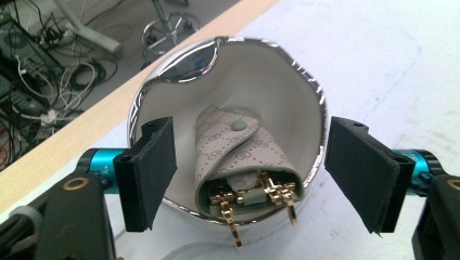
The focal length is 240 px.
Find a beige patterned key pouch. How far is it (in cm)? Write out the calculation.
Position in the image: (247, 181)
Endpoints: (196, 160), (289, 160)
Apparent size = 289 - 196 = 93 px
Physical size ≈ 5.4 cm
Distance = focal length · physical size / apparent size = 240 · 5.4 / 93 = 13.9 cm
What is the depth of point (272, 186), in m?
0.130
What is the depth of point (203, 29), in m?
0.382
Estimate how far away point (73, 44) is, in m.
1.452
